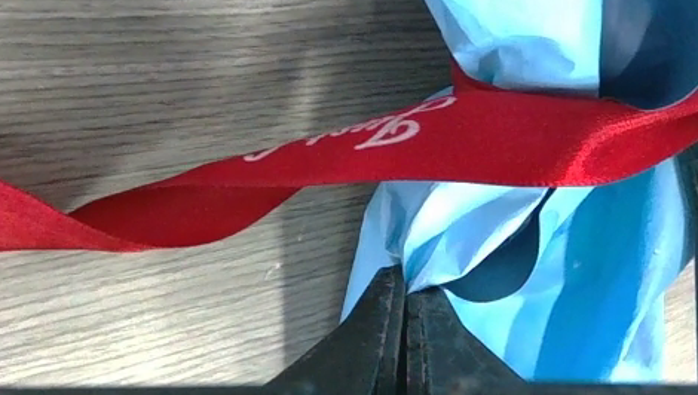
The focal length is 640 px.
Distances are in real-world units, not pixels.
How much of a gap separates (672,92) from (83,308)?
131mm

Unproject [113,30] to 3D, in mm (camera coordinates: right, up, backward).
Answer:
(-44, 31, -125)

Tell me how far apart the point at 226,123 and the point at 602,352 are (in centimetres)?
10.1

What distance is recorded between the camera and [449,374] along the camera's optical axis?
0.08 meters

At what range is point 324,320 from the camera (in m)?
0.19

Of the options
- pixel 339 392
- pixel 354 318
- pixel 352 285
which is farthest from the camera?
pixel 352 285

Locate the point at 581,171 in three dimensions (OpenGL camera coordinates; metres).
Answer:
(0.036, 0.004, -0.097)

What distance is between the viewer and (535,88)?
11.4cm

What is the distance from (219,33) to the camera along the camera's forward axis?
134mm

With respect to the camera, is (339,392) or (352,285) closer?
(339,392)

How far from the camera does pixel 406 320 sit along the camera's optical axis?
0.11 meters

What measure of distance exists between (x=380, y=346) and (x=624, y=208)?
0.234 feet

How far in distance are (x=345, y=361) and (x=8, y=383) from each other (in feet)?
0.32

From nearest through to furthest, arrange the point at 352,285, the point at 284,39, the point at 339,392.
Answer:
the point at 339,392 → the point at 284,39 → the point at 352,285

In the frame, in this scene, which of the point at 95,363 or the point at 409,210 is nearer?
the point at 409,210

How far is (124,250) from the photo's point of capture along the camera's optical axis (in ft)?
0.44

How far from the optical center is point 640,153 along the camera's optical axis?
101 mm

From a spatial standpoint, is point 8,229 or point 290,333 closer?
point 8,229

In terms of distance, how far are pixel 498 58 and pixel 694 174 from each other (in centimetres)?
4.5

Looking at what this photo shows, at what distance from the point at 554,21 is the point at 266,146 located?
7.3 cm

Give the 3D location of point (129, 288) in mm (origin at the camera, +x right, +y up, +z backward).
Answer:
(-50, -21, -153)

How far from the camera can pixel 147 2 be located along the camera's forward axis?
0.12m

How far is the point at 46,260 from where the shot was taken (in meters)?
0.14
